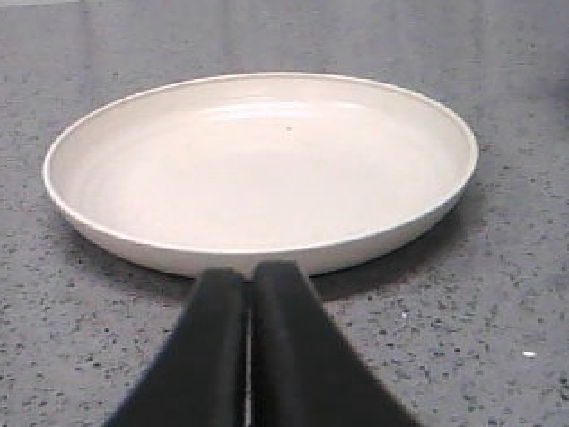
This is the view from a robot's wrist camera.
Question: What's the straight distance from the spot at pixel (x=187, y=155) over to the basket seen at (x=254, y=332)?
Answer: The camera can't see the basket from here.

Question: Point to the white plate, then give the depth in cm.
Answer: (x=262, y=164), 44.4 centimetres

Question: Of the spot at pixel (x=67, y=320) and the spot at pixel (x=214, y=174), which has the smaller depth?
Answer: the spot at pixel (x=67, y=320)

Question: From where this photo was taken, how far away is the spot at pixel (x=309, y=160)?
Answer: roughly 44.6 centimetres

